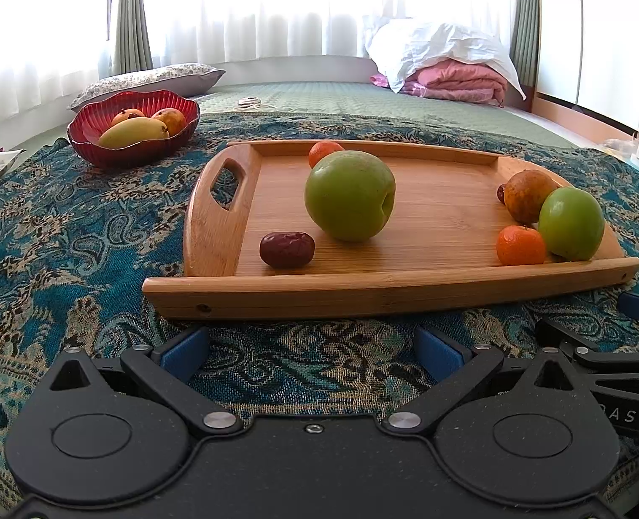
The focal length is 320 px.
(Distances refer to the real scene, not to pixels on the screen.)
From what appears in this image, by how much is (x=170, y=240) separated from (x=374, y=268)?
0.467 feet

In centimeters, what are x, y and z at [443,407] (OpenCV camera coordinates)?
(2.9, 3.5, 6.4)

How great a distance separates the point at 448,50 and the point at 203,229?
143.8 centimetres

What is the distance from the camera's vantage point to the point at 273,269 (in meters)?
0.18

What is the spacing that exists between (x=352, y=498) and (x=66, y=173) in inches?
21.29

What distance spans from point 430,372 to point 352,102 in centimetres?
90.7

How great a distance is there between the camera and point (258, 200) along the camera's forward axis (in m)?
0.26

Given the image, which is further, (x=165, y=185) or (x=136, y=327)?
(x=165, y=185)

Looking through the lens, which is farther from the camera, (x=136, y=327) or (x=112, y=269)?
(x=112, y=269)

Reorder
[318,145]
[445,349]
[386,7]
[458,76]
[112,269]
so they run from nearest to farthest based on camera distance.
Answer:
[445,349] < [112,269] < [318,145] < [458,76] < [386,7]

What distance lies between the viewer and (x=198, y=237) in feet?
0.55

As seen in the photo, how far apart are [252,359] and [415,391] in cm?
7.4

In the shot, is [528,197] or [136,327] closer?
[136,327]

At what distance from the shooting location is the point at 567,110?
1053 millimetres

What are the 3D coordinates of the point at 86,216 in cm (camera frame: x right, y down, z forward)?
(-23.5, -4.3, 25.2)

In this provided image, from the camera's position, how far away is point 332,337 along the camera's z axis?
0.487 ft

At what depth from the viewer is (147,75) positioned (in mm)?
997

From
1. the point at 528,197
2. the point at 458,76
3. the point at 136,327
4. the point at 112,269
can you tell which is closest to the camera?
the point at 136,327

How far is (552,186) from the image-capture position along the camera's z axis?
8.07 inches

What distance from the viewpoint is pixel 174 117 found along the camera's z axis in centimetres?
41.8

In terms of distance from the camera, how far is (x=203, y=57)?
1355mm

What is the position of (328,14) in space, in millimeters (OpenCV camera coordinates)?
(51, -1246, 1250)

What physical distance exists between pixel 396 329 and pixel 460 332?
35mm
